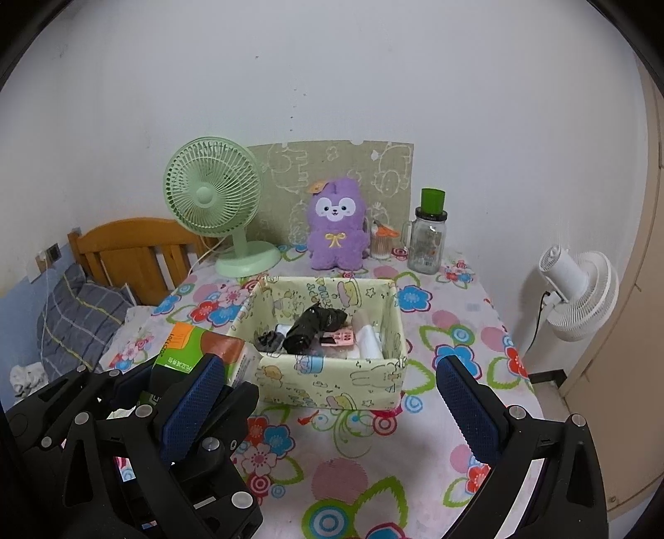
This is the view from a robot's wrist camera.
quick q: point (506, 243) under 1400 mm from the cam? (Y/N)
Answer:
Y
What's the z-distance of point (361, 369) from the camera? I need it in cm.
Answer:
Depth: 23.6 cm.
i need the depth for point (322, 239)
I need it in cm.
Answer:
About 56.4 cm from the camera.
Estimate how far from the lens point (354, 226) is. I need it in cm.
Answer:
That's 56.4 cm.
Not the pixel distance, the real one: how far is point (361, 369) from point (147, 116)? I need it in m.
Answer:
Around 0.916 m.
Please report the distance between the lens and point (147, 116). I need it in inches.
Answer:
Maybe 20.6 in.
